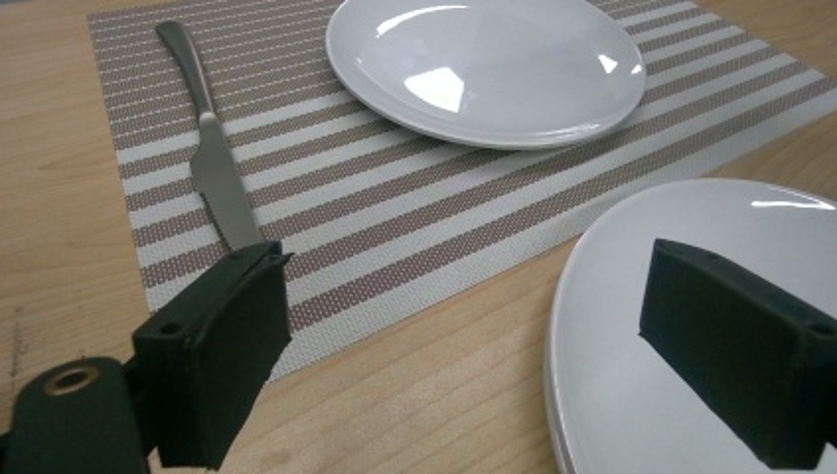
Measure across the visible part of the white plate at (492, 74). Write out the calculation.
True span ≈ 18.7 cm
Edge pixels: (336, 74), (644, 74)
Span in the image = 644 - 336 = 308 px
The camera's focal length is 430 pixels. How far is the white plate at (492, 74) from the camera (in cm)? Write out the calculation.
Distance = focal length × true span / span in the image = 430 × 18.7 / 308 = 26.1 cm
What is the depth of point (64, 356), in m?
0.155
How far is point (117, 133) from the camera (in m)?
0.225
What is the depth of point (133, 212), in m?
0.195
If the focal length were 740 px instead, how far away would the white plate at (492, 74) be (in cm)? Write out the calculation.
Distance = focal length × true span / span in the image = 740 × 18.7 / 308 = 44.9 cm
